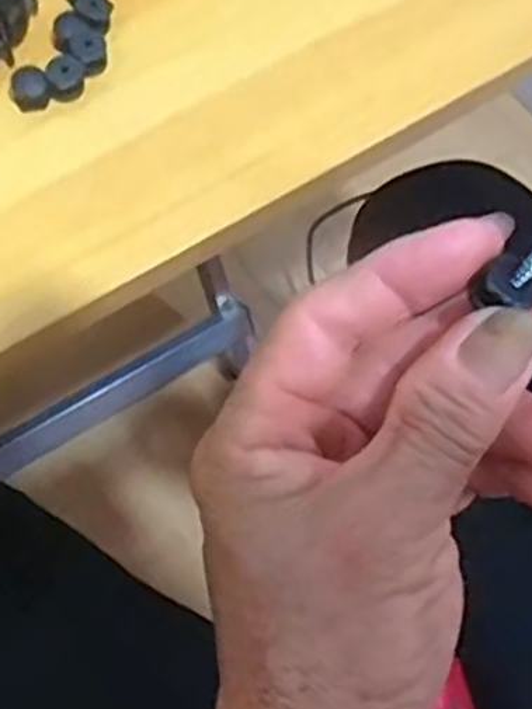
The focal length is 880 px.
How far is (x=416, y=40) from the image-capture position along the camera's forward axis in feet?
1.154

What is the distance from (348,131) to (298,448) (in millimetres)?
173

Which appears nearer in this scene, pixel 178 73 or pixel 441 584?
pixel 441 584

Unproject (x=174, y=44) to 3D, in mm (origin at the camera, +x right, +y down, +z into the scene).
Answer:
(-35, -114, 339)

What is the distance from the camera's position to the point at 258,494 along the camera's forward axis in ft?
0.613

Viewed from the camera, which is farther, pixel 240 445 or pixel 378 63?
pixel 378 63

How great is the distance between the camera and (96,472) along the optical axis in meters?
0.799

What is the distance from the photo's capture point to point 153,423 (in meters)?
0.826

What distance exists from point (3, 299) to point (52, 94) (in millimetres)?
80

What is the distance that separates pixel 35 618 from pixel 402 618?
0.889ft

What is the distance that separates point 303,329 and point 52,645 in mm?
266

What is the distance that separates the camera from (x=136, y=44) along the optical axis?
0.337 m

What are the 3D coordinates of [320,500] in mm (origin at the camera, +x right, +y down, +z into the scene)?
(11, 30, 179)

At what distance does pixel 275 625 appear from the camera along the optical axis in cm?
17.5

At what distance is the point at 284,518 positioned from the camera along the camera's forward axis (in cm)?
18.0

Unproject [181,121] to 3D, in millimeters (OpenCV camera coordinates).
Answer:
(-31, -83, 324)

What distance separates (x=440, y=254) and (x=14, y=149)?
0.183 metres

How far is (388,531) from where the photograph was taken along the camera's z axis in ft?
0.576

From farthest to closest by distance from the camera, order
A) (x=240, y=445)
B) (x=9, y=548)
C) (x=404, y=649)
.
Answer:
(x=9, y=548), (x=240, y=445), (x=404, y=649)

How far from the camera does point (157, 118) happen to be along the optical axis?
0.325m

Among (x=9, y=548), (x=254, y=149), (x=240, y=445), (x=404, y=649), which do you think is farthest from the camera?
(x=9, y=548)

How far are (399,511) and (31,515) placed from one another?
0.282 meters
